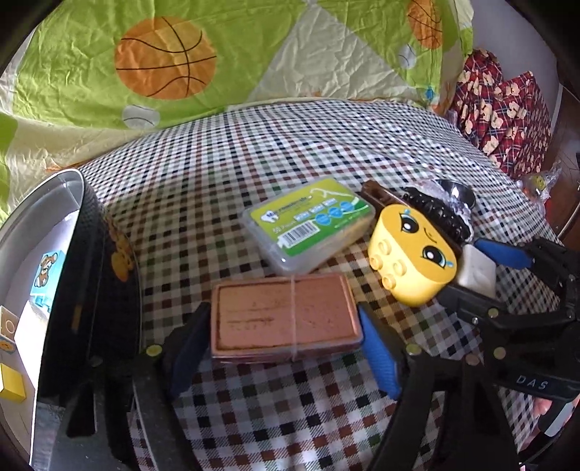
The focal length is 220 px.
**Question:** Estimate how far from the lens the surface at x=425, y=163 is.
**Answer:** 22.9 centimeters.

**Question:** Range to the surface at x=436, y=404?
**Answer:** 8.0 centimeters.

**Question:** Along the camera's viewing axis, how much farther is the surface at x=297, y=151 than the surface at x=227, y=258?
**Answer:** 8.7 centimeters.

